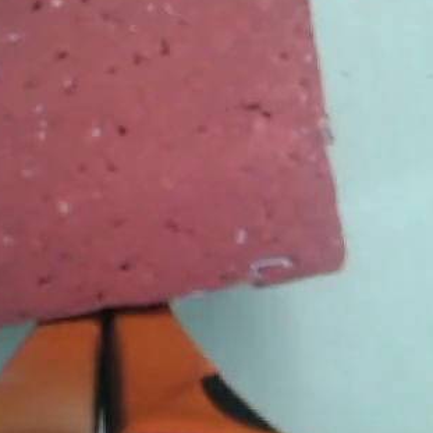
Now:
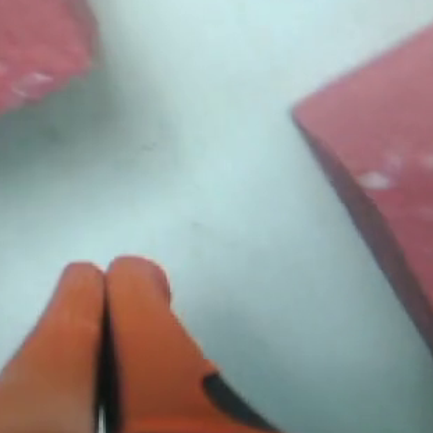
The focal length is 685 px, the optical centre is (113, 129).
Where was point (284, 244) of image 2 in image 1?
out of view
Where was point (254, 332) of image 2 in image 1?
out of view
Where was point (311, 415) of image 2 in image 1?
out of view
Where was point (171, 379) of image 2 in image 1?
on the gripper
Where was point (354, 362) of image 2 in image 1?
out of view
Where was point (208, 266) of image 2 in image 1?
out of view
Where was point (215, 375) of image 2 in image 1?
on the gripper
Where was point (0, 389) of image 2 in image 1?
on the gripper
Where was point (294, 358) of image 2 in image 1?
out of view
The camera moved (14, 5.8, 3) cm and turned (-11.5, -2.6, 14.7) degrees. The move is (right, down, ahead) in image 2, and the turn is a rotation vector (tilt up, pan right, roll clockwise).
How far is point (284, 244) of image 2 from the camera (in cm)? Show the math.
Match in image 1: out of view, so can't triangulate
Estimated depth ≈ 17.5 cm
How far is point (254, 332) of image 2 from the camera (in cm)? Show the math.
Match in image 1: out of view, so can't triangulate
Estimated depth ≈ 18.3 cm
